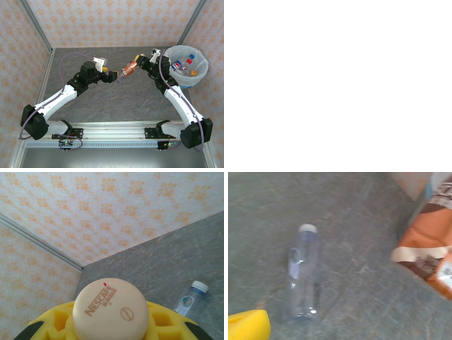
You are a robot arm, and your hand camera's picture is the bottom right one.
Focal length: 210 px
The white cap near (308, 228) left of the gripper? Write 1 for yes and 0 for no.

1

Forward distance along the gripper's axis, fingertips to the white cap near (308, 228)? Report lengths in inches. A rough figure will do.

Roughly 11 inches ahead of the tips.

